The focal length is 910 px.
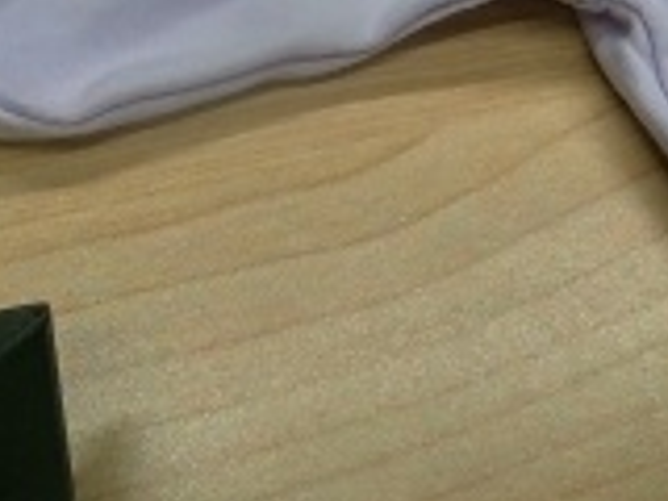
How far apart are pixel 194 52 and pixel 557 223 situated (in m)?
0.053

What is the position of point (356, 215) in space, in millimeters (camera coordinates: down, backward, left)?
(-4, -116, -3)

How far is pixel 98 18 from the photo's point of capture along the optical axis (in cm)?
12.7

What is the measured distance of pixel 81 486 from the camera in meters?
0.100

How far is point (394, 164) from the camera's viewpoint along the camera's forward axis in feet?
0.394

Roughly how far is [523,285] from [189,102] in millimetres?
51

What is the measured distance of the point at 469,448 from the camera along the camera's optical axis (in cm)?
10.0

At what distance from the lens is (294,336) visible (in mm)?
108

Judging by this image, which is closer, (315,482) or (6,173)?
(315,482)

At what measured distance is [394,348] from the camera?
0.107 metres

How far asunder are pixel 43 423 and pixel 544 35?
8.8 cm

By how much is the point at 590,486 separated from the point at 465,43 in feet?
0.213

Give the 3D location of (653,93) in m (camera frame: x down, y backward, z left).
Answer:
(-0.021, -0.120, -0.042)

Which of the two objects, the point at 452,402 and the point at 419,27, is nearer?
the point at 452,402

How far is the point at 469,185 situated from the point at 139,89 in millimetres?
45

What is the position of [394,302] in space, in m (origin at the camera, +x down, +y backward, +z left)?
(0.006, -0.110, -0.007)

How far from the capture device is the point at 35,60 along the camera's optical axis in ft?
0.409

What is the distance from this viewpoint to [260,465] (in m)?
0.100

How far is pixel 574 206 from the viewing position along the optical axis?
4.56 inches

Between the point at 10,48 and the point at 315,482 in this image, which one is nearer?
the point at 315,482

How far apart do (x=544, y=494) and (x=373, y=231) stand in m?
0.039
